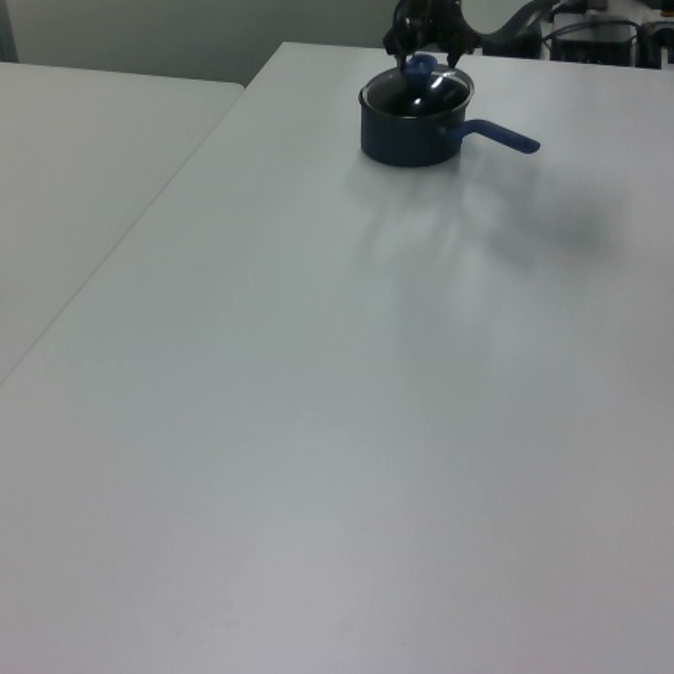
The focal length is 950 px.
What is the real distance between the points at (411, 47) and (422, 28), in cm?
3.7
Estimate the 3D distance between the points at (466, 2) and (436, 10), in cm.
17.5
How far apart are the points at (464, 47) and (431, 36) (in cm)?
7.6
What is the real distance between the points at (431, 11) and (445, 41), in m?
0.075
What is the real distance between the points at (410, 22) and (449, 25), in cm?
5.7
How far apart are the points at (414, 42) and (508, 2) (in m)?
0.281
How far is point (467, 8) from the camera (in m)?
1.165
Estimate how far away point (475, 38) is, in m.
1.437
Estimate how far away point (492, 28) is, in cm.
115.7
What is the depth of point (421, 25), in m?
1.371
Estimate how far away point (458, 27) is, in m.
1.340
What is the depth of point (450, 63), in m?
1.473
